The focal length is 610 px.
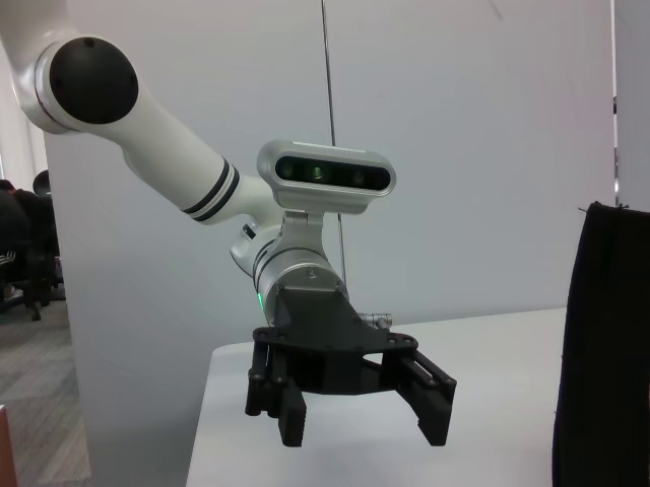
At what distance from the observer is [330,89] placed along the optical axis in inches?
33.07

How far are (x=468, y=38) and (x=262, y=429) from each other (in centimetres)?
59.4

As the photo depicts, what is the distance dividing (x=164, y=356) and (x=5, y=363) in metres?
2.329

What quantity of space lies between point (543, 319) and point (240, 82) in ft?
1.721

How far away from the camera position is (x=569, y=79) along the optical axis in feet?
2.869

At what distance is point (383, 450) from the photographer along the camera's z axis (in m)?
0.496

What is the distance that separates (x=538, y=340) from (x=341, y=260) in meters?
0.285

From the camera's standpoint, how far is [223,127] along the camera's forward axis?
32.70 inches

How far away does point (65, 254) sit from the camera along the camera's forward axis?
0.850 meters

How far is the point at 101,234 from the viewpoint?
2.789 ft

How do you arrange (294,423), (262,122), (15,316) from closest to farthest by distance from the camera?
(294,423), (262,122), (15,316)

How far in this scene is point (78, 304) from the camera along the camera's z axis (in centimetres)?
86.2

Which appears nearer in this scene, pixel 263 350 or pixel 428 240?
pixel 263 350

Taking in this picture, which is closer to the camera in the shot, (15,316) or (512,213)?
(512,213)

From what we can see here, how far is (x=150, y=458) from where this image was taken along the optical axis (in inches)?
35.68

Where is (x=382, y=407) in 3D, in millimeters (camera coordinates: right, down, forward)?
(48, 154, 585)

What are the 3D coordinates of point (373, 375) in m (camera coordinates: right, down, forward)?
(0.024, 0.076, 0.356)

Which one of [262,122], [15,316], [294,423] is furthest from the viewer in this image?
[15,316]

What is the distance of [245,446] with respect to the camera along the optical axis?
0.523 meters

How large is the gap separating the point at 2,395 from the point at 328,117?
7.035 feet

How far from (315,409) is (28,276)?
353.9cm

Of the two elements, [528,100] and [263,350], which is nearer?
[263,350]

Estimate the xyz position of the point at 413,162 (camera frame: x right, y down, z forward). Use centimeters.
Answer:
(11.6, -11.6, 86.9)
